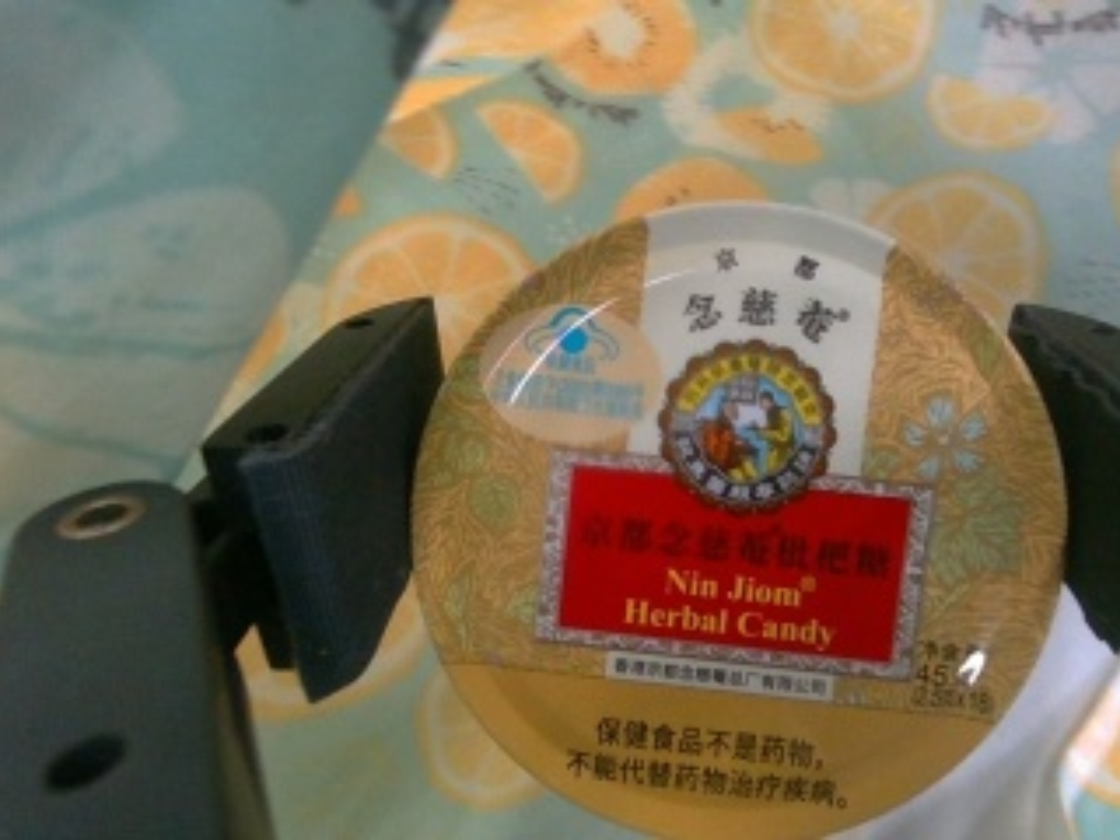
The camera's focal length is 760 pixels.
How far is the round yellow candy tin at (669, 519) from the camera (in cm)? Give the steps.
True size ≈ 6.4 cm
Opposite edges: (414, 519), (1065, 519)
Apparent size = 1065 - 414 = 651 px
Depth = focal length · true size / apparent size = 760 · 6.4 / 651 = 7.5 cm
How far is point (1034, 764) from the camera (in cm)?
15.9
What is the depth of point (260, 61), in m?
0.181
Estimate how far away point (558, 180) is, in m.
0.190
